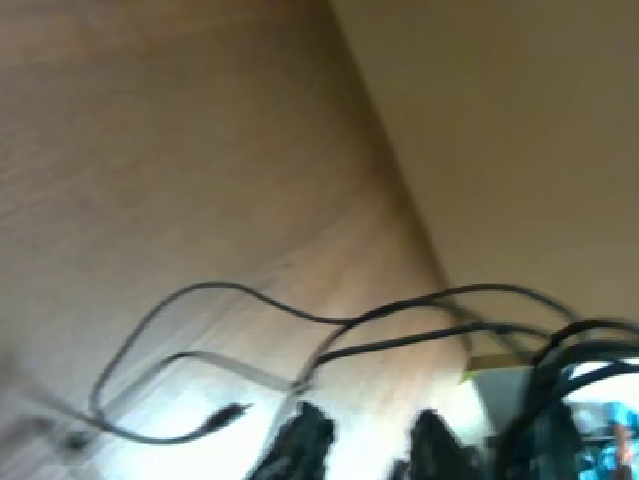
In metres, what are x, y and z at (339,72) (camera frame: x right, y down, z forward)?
(0.032, -0.256, 0.848)

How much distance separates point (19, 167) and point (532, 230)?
2.368 ft

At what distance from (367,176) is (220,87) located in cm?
29.3

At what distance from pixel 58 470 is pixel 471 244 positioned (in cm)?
71.1

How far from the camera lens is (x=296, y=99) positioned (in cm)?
73.7

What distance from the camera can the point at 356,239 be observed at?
77.3 cm

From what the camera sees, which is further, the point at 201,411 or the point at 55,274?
the point at 201,411

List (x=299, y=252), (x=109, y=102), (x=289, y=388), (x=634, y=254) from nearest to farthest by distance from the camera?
(x=109, y=102) < (x=289, y=388) < (x=299, y=252) < (x=634, y=254)

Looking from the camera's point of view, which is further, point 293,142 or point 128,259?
point 293,142

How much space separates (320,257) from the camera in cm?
69.7

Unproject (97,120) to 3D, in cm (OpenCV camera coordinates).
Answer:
(-18.6, -10.1, 49.0)

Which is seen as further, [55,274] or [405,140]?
[405,140]

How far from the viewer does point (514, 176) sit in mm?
851

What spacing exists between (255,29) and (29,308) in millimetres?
443

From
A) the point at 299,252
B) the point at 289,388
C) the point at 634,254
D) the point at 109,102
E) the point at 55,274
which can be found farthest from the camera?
the point at 634,254

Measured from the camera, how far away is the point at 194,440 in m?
0.490

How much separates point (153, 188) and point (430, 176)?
525mm

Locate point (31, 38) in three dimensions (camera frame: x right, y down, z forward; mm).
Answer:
(-225, -159, 461)

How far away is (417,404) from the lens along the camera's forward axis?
80.3 cm

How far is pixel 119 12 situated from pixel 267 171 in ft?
0.715

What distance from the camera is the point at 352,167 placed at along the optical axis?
814 millimetres

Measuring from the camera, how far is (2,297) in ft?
1.305

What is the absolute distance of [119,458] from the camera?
1.422ft
